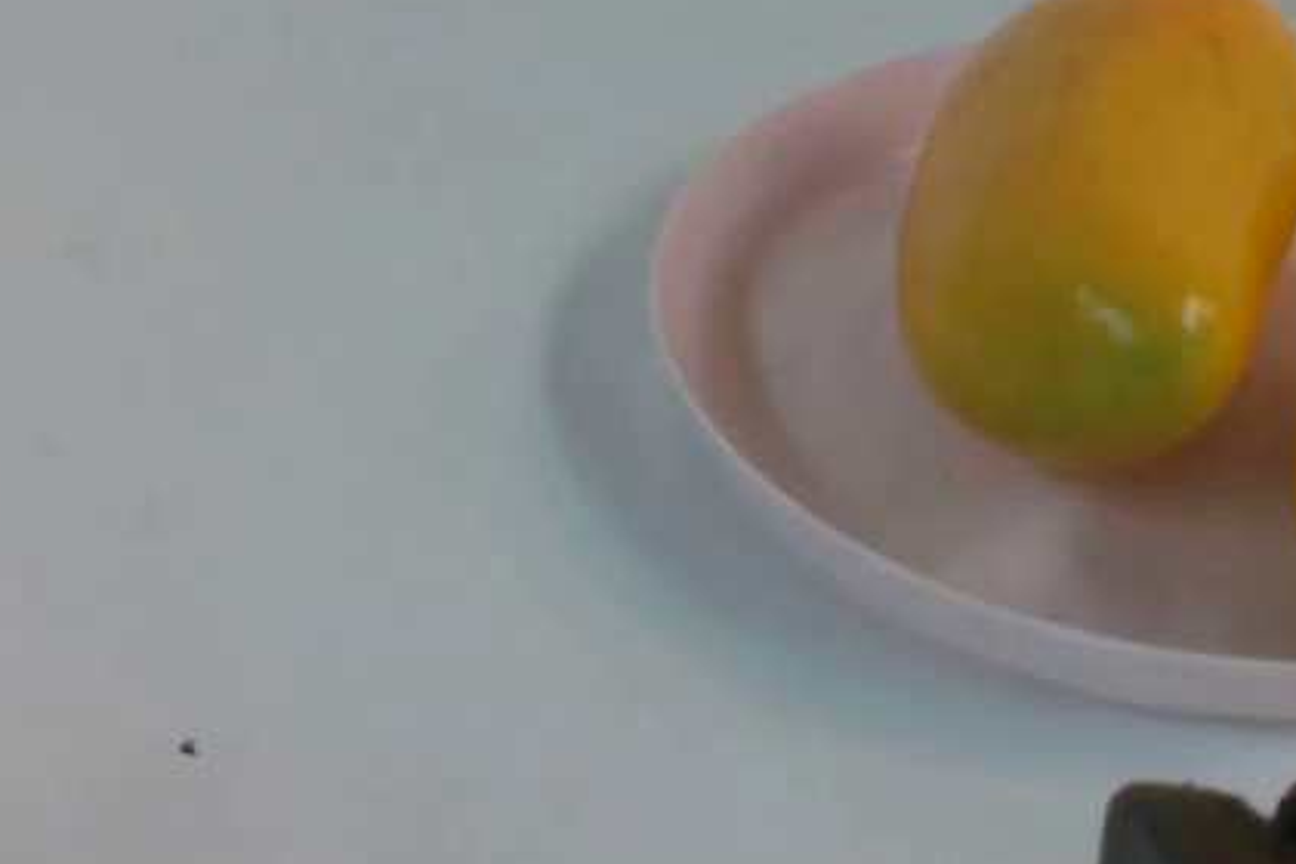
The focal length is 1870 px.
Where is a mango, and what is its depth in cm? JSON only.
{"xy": [1118, 149], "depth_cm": 28.9}
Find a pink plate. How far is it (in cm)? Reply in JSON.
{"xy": [1161, 584], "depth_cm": 30.6}
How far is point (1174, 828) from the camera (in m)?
0.10
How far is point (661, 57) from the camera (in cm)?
44.9
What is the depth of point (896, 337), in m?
0.36
